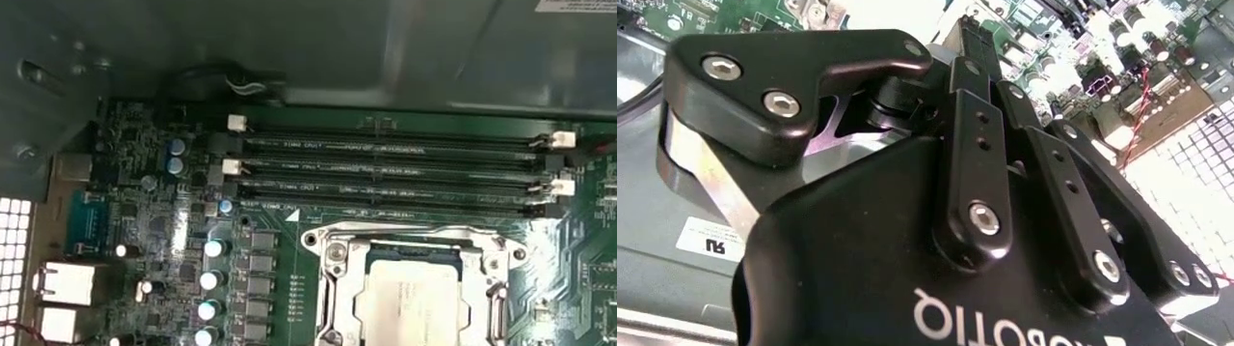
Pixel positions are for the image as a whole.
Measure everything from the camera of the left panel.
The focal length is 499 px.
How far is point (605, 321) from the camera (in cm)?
21.5
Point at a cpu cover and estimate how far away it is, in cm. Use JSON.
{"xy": [411, 251], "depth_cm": 22.3}
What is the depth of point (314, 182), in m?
0.233
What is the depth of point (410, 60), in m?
0.179
